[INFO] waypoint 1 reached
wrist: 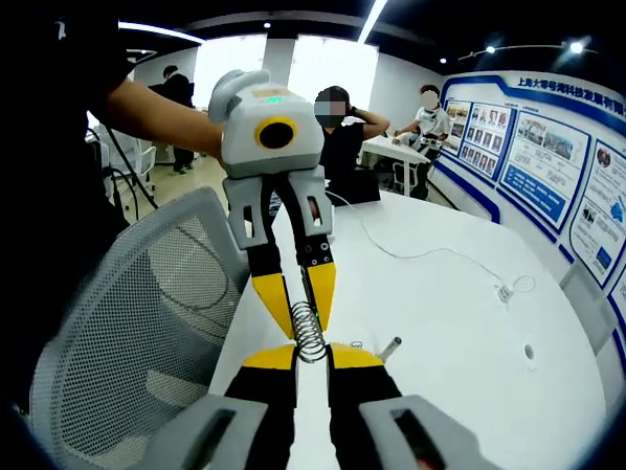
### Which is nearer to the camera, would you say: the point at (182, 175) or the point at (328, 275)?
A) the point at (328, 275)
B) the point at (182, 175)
A

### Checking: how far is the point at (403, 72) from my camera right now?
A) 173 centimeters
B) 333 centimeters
B

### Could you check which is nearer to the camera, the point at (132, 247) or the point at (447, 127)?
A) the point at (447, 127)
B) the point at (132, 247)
B

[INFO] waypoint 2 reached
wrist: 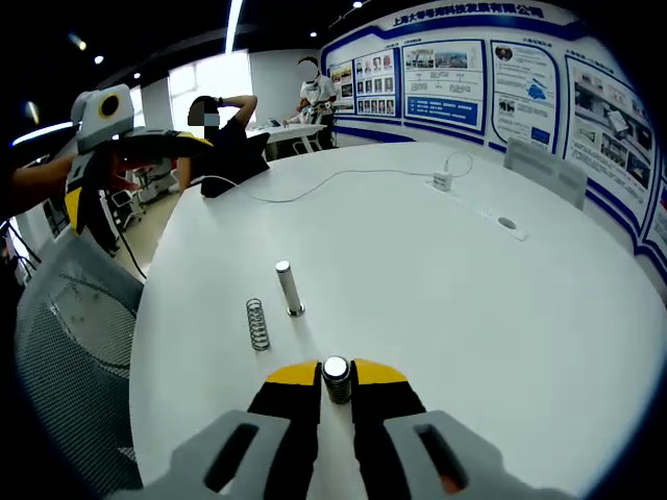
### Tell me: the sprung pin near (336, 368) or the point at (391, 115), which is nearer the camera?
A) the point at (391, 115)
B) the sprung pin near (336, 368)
B

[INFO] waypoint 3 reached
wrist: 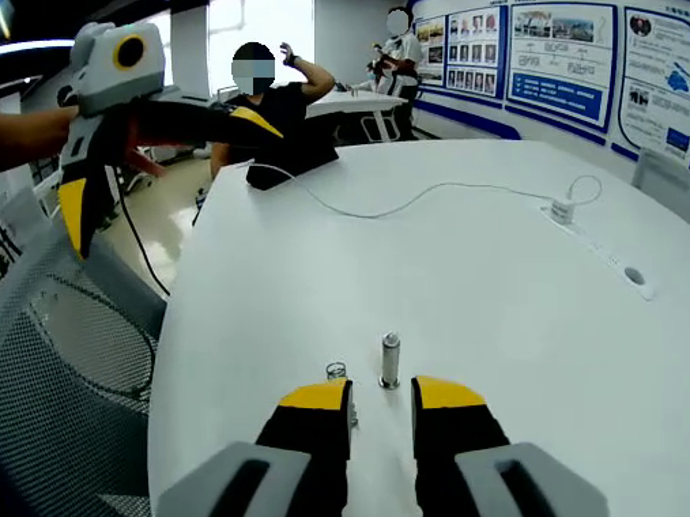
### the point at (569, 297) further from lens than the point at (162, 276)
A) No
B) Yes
A

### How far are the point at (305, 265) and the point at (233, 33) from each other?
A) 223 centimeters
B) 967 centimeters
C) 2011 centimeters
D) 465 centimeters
D

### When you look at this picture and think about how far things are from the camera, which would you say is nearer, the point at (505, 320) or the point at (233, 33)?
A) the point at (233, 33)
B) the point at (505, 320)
B

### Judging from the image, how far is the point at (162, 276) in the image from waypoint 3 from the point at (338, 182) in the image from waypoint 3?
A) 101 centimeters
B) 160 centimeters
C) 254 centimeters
B

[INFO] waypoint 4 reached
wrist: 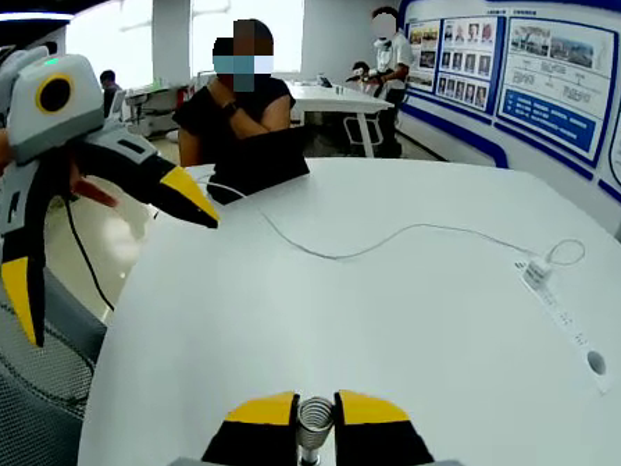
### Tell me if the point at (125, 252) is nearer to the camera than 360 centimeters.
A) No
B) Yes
B

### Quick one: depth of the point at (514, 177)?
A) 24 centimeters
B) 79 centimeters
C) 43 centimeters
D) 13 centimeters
B

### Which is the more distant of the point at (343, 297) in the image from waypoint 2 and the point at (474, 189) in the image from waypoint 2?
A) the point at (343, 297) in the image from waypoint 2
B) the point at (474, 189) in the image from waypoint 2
B

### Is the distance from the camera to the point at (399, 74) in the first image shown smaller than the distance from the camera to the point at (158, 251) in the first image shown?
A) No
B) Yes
A

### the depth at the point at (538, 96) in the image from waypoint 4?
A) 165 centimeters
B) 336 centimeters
A

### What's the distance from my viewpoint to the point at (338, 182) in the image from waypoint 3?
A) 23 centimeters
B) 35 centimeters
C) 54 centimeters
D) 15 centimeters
C

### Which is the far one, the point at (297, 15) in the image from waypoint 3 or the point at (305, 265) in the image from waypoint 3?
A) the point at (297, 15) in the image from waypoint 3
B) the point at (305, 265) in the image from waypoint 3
A

